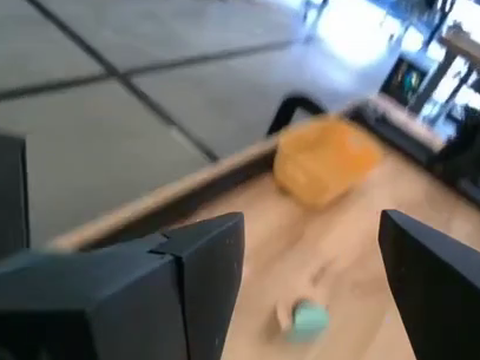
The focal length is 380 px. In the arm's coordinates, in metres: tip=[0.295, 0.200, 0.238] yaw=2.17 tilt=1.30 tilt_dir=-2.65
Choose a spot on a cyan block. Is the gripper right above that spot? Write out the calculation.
Cyan block: at (307, 318)
Going straight down, the gripper lands: below the image
Offset right in the image: about 0.098 m
Offset up in the image: about 0.117 m
Image right, in the arm's axes = (cos(yaw), sin(yaw)) = (cos(2.17), sin(2.17)) = (-0.564, 0.826)
Image up, in the arm's axes = (-sin(yaw), cos(yaw)) = (-0.826, -0.564)
Move = offset right * image right + offset up * image up = 0.098 * (-0.564, 0.826) + 0.117 * (-0.826, -0.564) = (-0.152, 0.015) m
Target = tip + move = (0.295, 0.200) + (-0.152, 0.015) = (0.143, 0.215) m
Length of the move = sqrt((-0.152)^2 + 0.015^2) = 0.153 m
Lined up (within 0.02 m)? 0.153 >= 0.02, so no
